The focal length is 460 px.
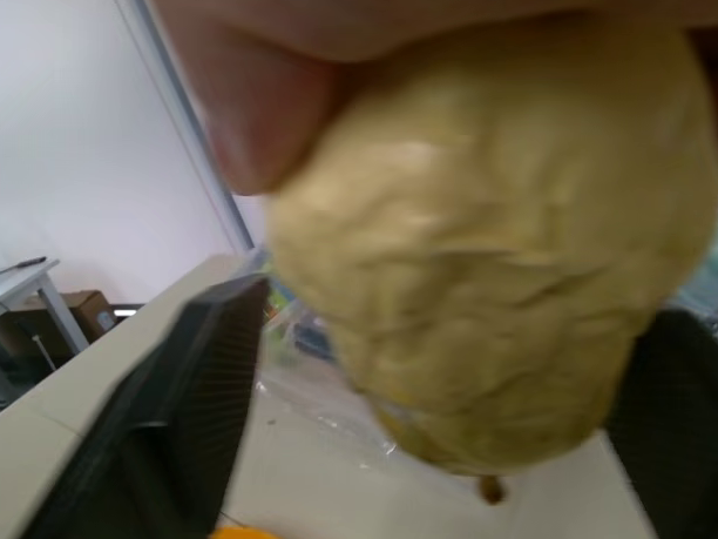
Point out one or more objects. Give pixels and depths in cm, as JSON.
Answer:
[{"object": "fruit", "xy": [495, 277], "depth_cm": 5.9}]

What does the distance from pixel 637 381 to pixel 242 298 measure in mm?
65

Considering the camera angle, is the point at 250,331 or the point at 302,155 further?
the point at 250,331

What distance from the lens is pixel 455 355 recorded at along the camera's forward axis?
0.200ft

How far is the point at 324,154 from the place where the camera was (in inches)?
2.39

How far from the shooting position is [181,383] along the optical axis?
61mm

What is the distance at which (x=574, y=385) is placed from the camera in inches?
2.59

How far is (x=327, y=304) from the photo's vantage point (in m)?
0.068

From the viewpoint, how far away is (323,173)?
0.200 ft

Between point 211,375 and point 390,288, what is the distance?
2.9 centimetres

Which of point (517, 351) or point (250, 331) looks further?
point (250, 331)

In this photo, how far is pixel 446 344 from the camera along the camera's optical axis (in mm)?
61

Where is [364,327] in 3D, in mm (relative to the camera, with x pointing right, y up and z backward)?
(1, -8, -66)

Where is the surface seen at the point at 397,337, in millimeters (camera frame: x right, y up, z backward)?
(5, -9, -64)

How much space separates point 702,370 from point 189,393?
0.069 m

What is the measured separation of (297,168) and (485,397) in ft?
0.134

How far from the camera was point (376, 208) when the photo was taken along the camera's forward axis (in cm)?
5.8
